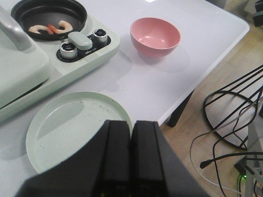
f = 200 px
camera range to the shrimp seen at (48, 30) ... 46.8 centimetres
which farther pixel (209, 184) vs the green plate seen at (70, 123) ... Pixel (209, 184)
